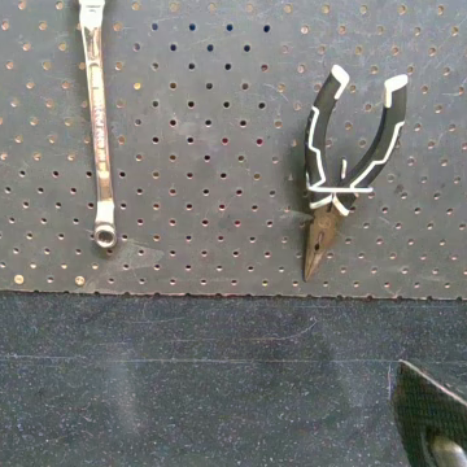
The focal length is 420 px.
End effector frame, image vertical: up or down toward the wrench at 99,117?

Up.

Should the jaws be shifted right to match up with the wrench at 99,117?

Nope.

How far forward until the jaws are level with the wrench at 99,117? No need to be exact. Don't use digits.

Twenty-four centimetres.

